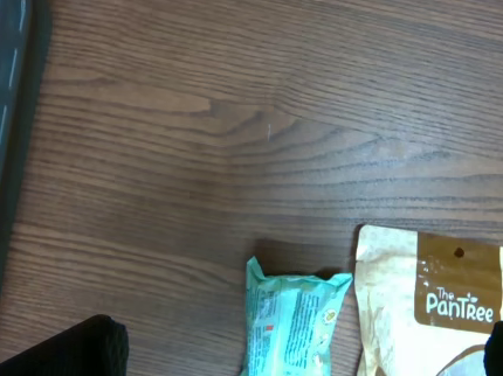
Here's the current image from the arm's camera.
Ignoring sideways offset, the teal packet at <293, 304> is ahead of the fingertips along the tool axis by 14 cm.
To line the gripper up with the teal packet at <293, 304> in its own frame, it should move 1 cm to the left and 11 cm down.
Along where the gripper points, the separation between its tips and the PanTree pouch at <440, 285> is 15 cm.
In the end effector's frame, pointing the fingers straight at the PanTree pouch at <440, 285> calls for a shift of 10 cm to the right and 10 cm down.
